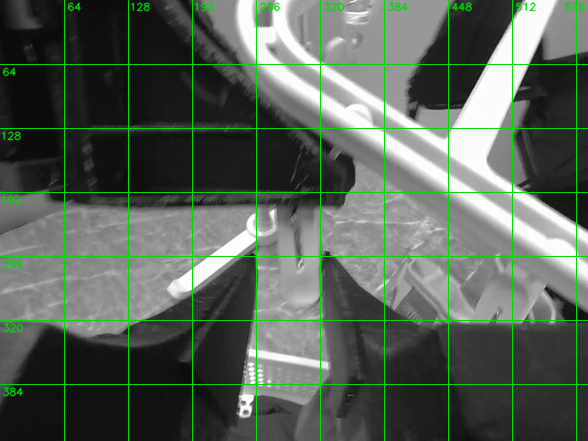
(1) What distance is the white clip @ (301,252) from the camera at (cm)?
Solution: Roughly 13.1 cm
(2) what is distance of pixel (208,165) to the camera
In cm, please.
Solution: Roughly 10.9 cm
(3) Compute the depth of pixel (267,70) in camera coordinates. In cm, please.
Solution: Roughly 10.7 cm
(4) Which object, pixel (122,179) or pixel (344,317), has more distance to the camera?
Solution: Pixel (122,179)
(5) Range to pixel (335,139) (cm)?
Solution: Roughly 10.9 cm
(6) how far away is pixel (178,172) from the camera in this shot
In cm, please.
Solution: Roughly 11.0 cm
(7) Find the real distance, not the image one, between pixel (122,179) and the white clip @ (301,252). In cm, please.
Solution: Roughly 6.3 cm
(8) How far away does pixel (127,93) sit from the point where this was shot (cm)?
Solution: Roughly 10.5 cm
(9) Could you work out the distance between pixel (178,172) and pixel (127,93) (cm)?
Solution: Roughly 2.7 cm
